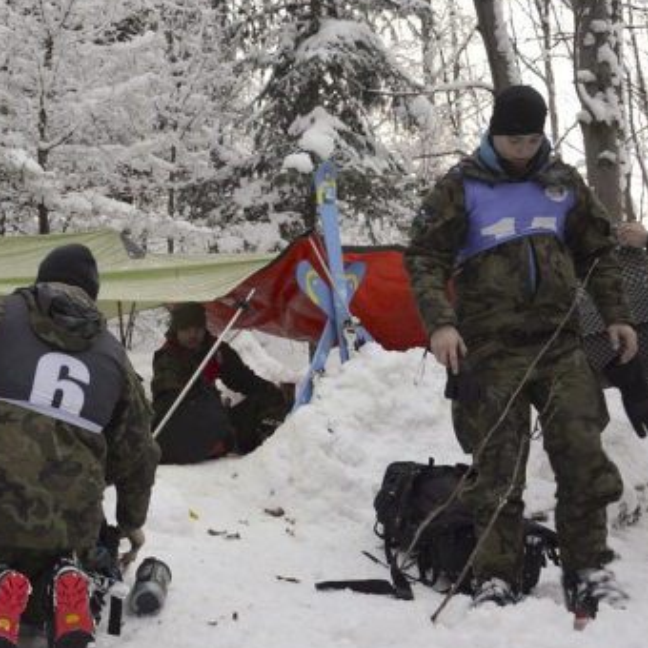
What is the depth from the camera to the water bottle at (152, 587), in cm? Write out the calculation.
Edge pixels: (156, 558), (138, 616)
True size across the view ≈ 23.3 cm
Apparent size = sqrt((156 - 138)^2 + (616 - 558)^2) = 61 px
Focal length ≈ 790 px
Depth = focal length * true size / apparent size = 790 * 23.3 / 61 = 301.8 cm
